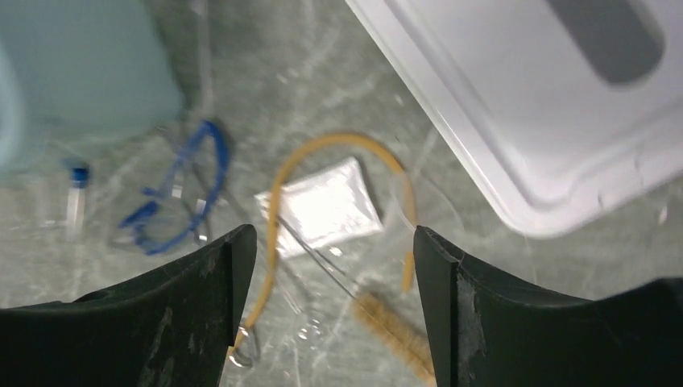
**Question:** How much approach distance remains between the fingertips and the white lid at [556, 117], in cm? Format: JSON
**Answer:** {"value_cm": 9.3}

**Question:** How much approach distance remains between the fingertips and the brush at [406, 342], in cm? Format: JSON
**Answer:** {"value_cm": 1.0}

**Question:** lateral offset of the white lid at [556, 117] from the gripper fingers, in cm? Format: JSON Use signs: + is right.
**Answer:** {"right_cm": 13.5}

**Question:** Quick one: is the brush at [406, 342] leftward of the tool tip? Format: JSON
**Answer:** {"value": false}

